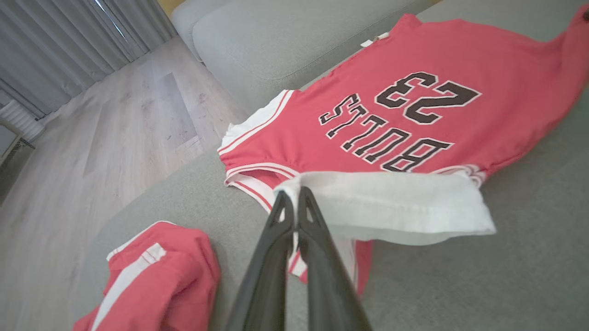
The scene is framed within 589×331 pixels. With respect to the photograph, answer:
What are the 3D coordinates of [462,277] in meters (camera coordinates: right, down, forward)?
(0.126, 0.077, 0.166)

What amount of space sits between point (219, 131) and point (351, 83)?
87.9cm

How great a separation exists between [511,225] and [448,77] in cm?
19.2

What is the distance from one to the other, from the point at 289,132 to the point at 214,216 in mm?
151

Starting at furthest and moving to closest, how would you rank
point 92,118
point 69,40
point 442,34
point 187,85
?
point 69,40 → point 92,118 → point 187,85 → point 442,34

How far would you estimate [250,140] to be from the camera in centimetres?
34.0

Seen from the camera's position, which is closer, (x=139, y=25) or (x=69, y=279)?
(x=69, y=279)

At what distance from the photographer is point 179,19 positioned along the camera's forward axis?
1.617 metres

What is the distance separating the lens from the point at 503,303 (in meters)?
0.152

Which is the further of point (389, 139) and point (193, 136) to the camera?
point (193, 136)

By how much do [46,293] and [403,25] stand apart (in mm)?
1420

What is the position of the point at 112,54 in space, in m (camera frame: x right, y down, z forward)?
(-2.191, -1.469, 2.610)

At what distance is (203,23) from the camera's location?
44.42 inches

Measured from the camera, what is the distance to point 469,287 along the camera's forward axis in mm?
161

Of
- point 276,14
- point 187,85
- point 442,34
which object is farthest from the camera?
point 187,85

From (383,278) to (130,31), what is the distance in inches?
142.63

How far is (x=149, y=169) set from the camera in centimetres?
109.0

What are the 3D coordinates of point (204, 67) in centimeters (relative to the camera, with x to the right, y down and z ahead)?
(-70.2, -84.4, 173.3)

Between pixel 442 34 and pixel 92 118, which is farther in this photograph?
pixel 92 118

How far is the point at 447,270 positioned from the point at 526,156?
0.135 meters

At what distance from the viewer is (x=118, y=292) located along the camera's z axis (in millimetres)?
172

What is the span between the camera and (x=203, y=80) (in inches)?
61.76

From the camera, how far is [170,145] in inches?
45.91
